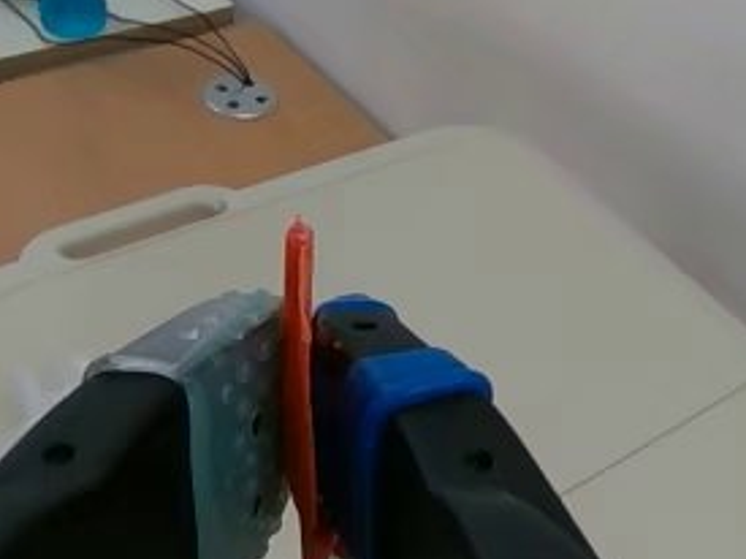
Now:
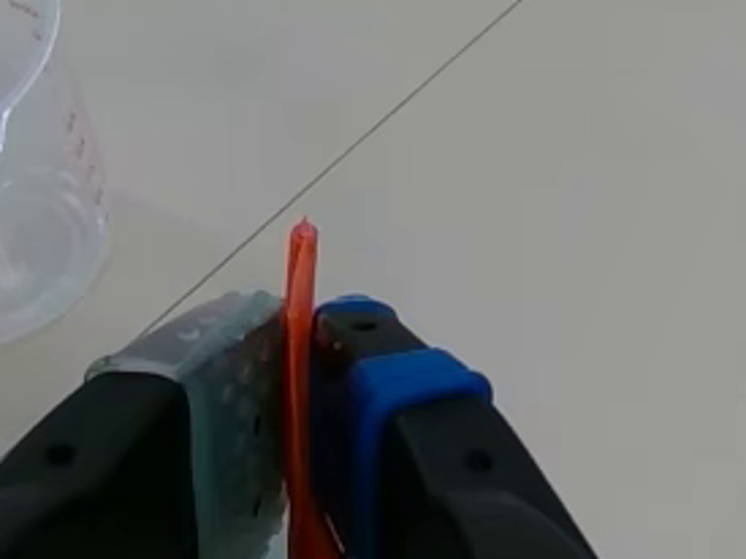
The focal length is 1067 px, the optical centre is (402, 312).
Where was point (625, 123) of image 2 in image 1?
out of view
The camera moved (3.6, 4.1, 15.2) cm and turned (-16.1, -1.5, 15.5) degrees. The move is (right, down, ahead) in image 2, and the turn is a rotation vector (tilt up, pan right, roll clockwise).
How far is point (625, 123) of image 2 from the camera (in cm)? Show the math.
In image 1: out of view, so can't triangulate
Depth ≈ 34.5 cm
